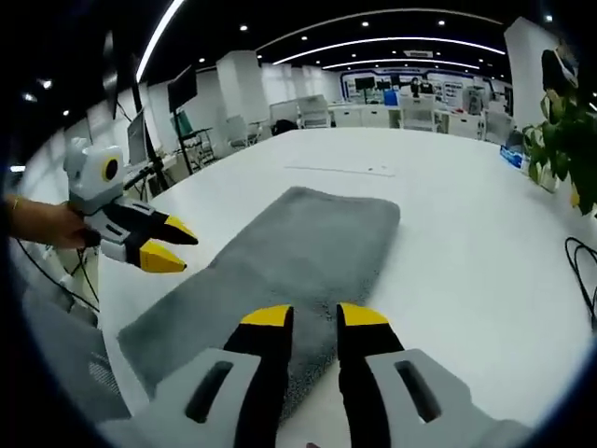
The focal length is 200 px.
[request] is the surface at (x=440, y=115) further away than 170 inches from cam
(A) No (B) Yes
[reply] (A) No
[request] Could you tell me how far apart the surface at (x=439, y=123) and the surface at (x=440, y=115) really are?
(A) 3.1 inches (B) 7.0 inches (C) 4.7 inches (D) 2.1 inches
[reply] (C) 4.7 inches
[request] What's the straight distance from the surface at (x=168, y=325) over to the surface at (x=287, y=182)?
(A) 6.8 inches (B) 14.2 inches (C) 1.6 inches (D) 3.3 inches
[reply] (B) 14.2 inches
